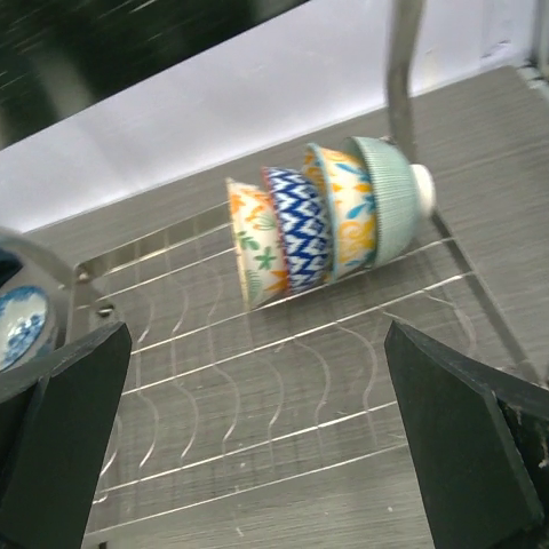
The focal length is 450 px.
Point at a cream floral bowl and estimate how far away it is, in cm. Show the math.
Pixel: (262, 268)
Opposite edges: (248, 186), (267, 301)
Span in the image = sqrt((267 - 248)^2 + (301 - 186)^2) = 117 px
True span: about 9.5 cm
Distance = focal length * true span / span in the image = 450 * 9.5 / 117 = 36.5 cm
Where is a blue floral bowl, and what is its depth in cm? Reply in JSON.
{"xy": [15, 331], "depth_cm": 56.0}
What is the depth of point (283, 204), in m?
0.338
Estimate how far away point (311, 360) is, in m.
0.414
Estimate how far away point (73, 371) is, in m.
0.108
